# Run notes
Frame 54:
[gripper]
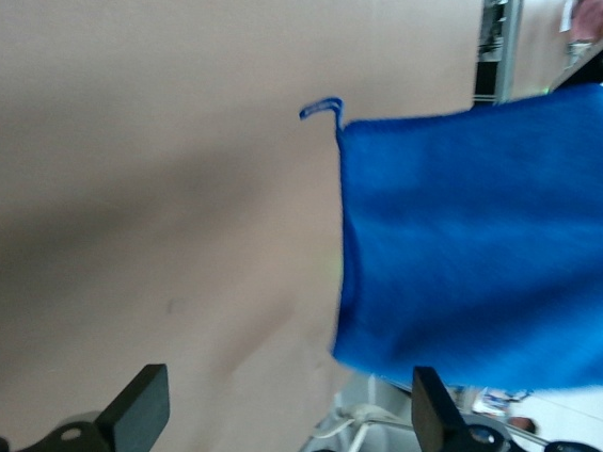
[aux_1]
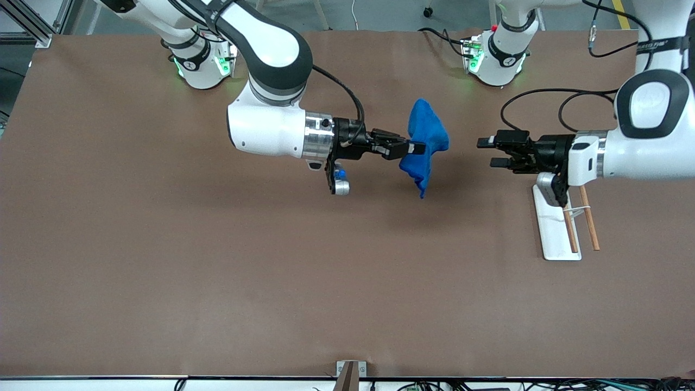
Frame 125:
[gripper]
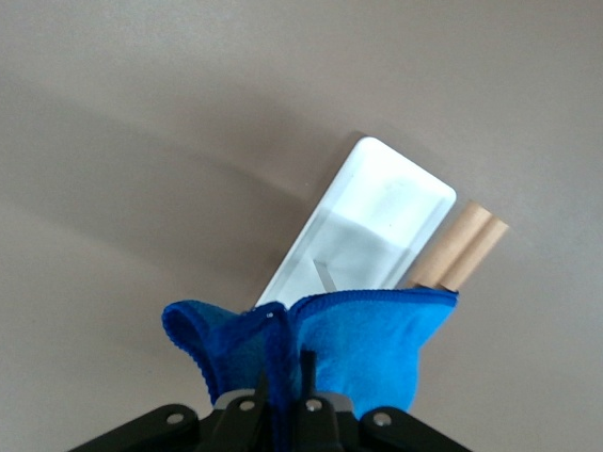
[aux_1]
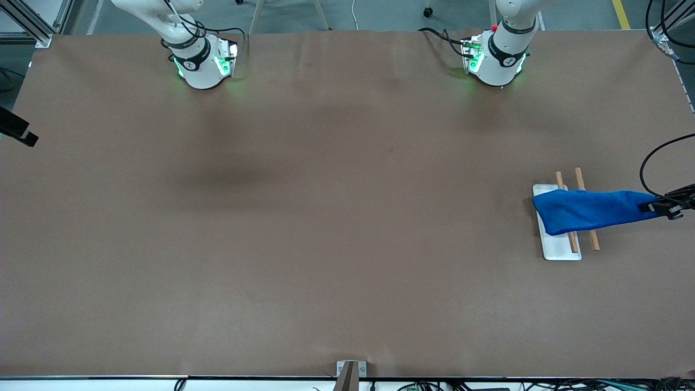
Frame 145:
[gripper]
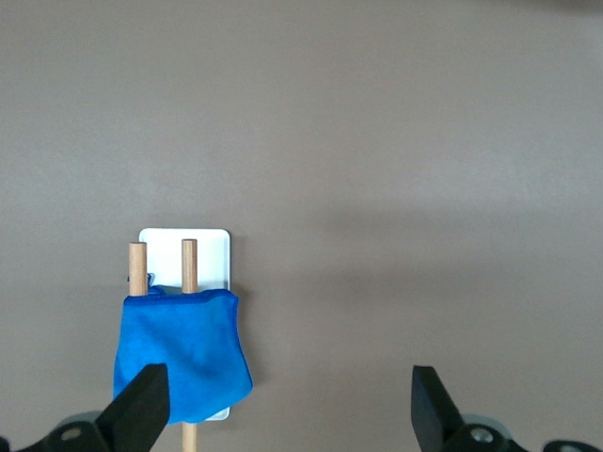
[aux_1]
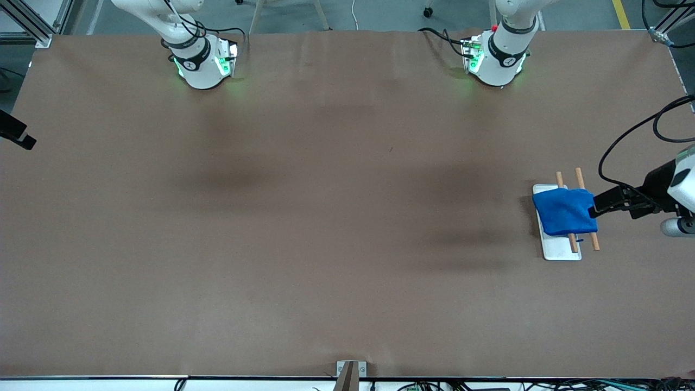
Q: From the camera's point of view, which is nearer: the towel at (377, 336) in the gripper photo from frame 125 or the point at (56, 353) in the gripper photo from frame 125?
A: The towel at (377, 336) in the gripper photo from frame 125
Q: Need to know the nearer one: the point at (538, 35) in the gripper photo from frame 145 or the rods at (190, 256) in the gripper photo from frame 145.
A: The rods at (190, 256) in the gripper photo from frame 145
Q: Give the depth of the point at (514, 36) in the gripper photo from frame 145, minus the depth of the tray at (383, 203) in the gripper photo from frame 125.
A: 17.4 cm
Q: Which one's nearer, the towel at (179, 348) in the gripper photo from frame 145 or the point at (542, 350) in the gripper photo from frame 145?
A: The towel at (179, 348) in the gripper photo from frame 145
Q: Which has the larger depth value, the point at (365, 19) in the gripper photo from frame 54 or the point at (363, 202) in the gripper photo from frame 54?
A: The point at (365, 19) in the gripper photo from frame 54
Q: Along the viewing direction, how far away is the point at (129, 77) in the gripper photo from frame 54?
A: 44.2 cm
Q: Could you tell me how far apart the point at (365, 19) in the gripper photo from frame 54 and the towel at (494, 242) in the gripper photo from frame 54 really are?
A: 74.1 cm
